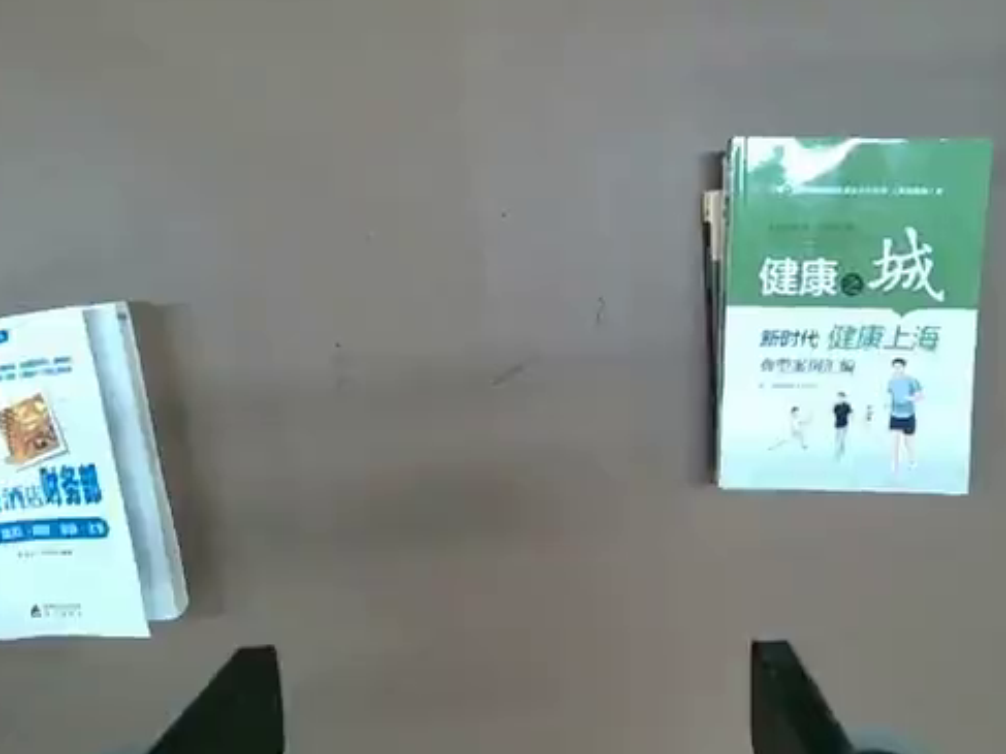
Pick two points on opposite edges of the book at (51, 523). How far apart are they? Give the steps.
True size ≈ 23.7 cm
Edge pixels: (9, 316), (74, 636)
Size in pixels = √((74 - 9)² + (636 - 316)²) = 327 px
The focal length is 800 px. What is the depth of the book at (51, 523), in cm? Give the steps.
Distance = focal length × true size / size in pixels = 800 × 23.7 / 327 = 58.0 cm
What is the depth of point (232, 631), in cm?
61.8
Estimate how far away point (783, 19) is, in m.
0.556
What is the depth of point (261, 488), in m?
0.604
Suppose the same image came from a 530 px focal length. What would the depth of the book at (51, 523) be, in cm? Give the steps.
Distance = focal length × true size / size in pixels = 530 × 23.7 / 327 = 38.4 cm
